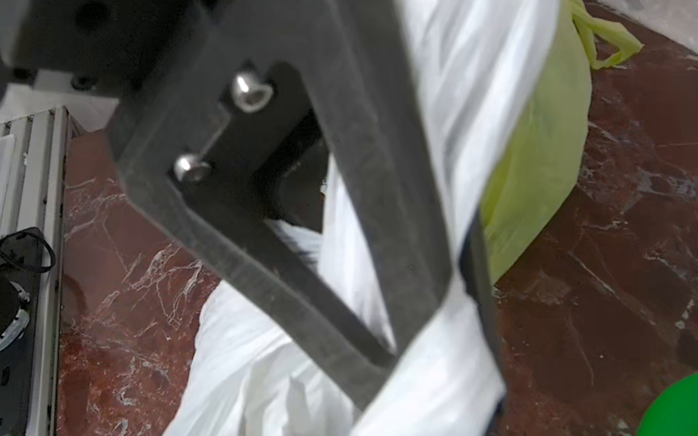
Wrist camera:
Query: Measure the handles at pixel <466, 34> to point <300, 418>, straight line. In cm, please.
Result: Close to 7 centimeters.
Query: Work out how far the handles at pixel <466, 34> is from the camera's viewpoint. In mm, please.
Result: 80 millimeters from the camera.
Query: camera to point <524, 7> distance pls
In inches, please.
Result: 3 inches.
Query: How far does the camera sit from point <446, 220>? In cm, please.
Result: I'd say 8 centimeters.
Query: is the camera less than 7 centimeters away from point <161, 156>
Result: no
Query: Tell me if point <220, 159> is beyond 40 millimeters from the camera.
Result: yes
